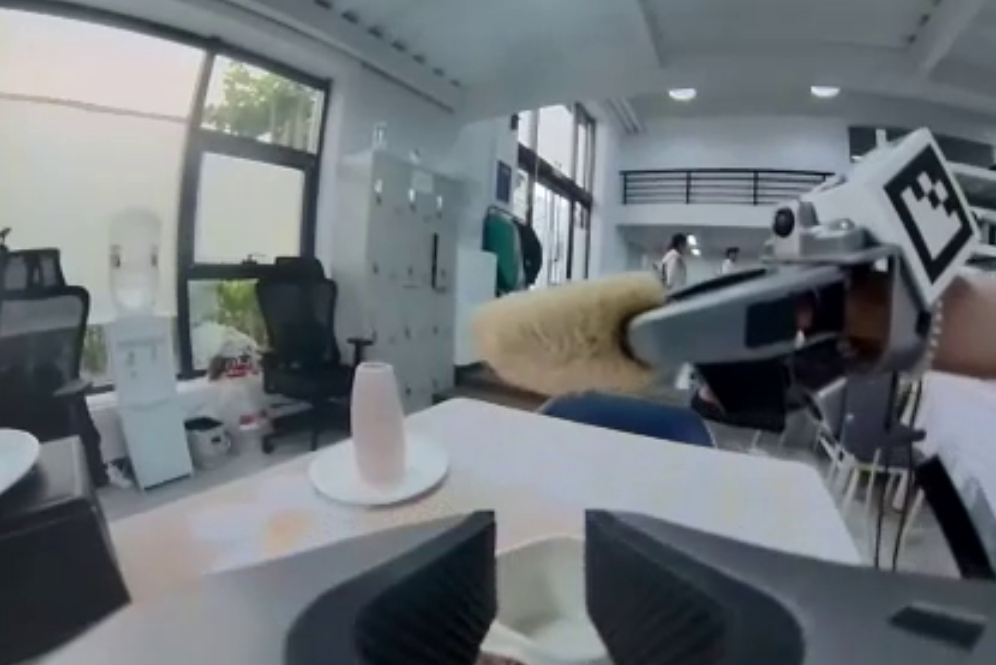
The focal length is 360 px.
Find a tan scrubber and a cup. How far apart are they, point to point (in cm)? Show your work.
Tan scrubber: pixel (550, 342), depth ≈ 16.9 cm
Cup: pixel (373, 397), depth ≈ 36.1 cm
Offset across the image ≈ 19.2 cm
Depth offset = 36.1 - 16.9 = 19.2 cm
Distance = √(offset across the image² + depth offset²) = √(19.2² + 19.2²) = 27.2 cm
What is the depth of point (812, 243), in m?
0.157
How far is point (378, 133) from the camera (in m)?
2.092
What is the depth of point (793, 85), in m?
1.871
